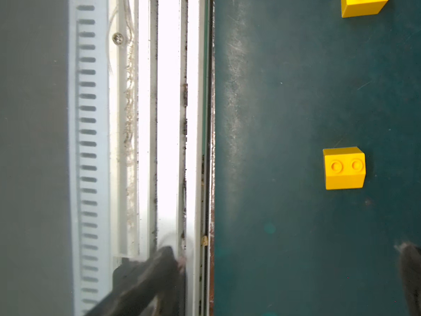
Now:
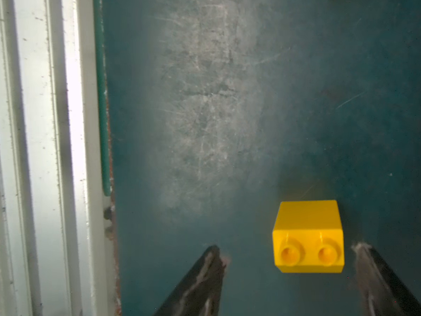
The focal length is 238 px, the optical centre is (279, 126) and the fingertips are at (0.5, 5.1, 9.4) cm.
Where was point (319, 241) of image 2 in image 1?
[352, 159]
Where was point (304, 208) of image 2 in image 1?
[338, 151]
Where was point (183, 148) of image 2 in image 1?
[261, 116]
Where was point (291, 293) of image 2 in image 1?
[330, 206]
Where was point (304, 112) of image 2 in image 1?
[337, 93]
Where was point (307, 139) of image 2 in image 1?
[339, 109]
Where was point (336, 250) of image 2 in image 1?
[361, 160]
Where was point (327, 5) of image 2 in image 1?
[350, 30]
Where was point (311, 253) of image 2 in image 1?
[347, 166]
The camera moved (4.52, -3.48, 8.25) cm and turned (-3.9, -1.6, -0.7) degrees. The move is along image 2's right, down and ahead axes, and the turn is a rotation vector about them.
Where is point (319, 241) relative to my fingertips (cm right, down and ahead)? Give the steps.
Match in image 1: (352, 159)
Lens distortion: small
Without the rotation = (352, 159) rotated by (3.9, 1.6, 0.7) degrees = (358, 144)
Parallax in y = 144 - 241 = -97 px
Pixels from centre = 144 - 126 = 18 px
Depth = (focal length * move down - pixels from centre * move ahead) / parallax = (238 * (-3.48) - 18 * 8.25) / (-97) = (-828.24 - 148.5) / (-97) = -976.74 / (-97) = 10.1 cm
Right of the camera ~ 1.7 cm
Down from the camera ~ 4.5 cm
From the fingertips = (right, down, depth) - fingertips = (1.7, 4.5, 10.1) - (0.5, 5.1, 9.4) = (1.2, -0.6, 0.7) cm
Is that point where the fingertips would close? maybe
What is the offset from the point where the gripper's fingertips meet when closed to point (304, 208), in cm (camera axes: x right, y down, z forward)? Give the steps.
Match in image 1: (338, 151)
Lens distortion: small
Without the rotation = (338, 151) rotated by (3.9, 1.6, 0.7) degrees = (345, 136)
Parallax in y = 136 - 208 = -72 px
Pixels from centre = 136 - 126 = 10 px
Depth = (focal length * move down - pixels from centre * move ahead) / parallax = (238 * (-3.48) - 10 * 8.25) / (-72) = (-828.24 - 82.5) / (-72) = -910.74 / (-72) = 12.6 cm
Right of the camera ~ 1.3 cm
Down from the camera ~ 4.0 cm
From the fingertips = (right, down, depth) - fingertips = (1.3, 4.0, 12.6) - (0.5, 5.1, 9.4) = (0.8, -1.1, 3.2) cm
Is that point where the fingertips would close? no
